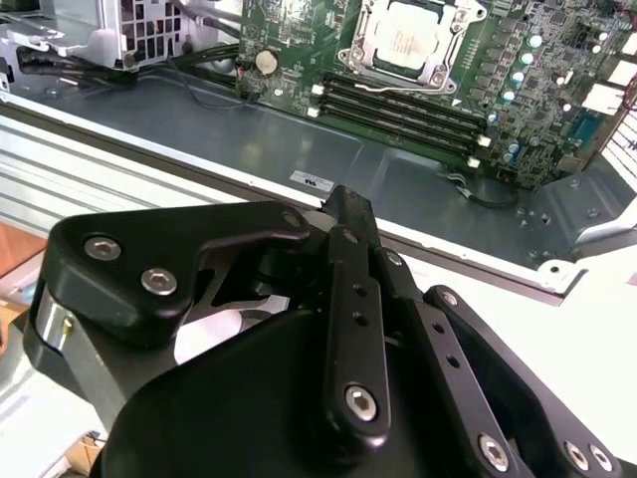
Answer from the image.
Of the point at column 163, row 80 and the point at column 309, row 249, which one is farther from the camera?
Of the point at column 309, row 249 and the point at column 163, row 80, the one farther from the camera is the point at column 163, row 80.

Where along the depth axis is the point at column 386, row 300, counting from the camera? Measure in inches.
The z-distance from the camera to the point at column 386, row 300 is 4.3 inches.

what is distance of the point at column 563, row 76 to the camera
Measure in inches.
From where the picture was taken, the point at column 563, row 76 is about 11.9 inches away.

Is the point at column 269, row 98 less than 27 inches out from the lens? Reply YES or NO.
YES.

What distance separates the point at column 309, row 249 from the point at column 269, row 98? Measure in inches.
The real-world distance between the point at column 309, row 249 and the point at column 269, row 98 is approximately 11.8 inches.

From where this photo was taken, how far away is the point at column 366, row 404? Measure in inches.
Looking through the camera, the point at column 366, row 404 is about 2.5 inches away.

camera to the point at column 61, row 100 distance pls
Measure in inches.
In this image, the depth of the point at column 61, row 100 is roughly 12.2 inches.

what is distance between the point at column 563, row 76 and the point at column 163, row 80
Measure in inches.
As the crow flies, the point at column 563, row 76 to the point at column 163, row 80 is 14.0 inches.

